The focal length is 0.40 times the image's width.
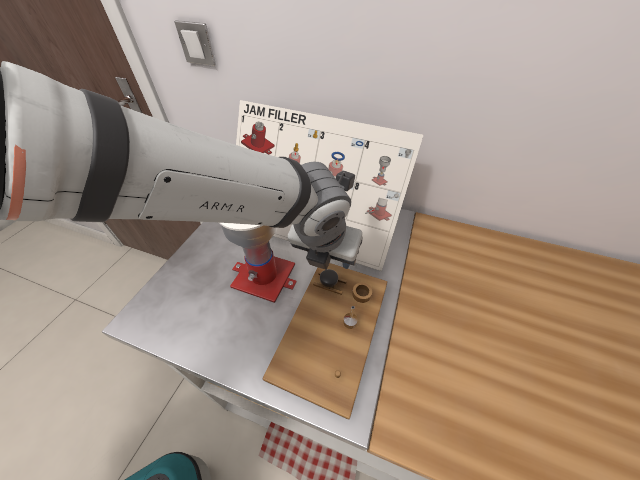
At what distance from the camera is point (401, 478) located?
2.495 ft

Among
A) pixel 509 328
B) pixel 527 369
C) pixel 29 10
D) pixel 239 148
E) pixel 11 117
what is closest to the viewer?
pixel 11 117

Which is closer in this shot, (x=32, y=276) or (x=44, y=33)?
(x=44, y=33)

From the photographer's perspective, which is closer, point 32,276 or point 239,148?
point 239,148

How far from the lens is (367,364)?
503mm

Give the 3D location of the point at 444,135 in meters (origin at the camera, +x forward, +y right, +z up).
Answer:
(0.628, 0.285, 0.239)

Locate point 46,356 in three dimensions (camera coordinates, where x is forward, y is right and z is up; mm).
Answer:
(1332, -1326, -565)

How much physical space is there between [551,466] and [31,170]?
0.662m

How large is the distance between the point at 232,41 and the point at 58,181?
67.8 cm

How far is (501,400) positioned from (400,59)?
65.9 centimetres

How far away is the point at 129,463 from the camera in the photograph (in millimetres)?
1067

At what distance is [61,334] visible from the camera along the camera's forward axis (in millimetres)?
1404

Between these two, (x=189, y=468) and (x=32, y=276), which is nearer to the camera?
(x=189, y=468)

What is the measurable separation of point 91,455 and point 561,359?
159.3cm

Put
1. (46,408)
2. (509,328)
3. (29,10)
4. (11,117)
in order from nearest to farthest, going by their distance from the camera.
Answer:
(11,117)
(509,328)
(29,10)
(46,408)

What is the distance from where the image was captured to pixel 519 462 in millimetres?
411

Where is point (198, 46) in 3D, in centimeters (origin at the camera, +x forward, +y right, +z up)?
(66.4, -29.4, 46.8)

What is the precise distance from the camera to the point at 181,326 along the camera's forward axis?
0.549 meters

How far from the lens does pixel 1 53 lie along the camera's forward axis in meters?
0.940

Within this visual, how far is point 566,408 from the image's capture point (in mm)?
458

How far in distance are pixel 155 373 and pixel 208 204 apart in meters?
1.435

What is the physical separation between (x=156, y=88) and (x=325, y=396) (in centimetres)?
93.7

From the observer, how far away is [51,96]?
125 mm
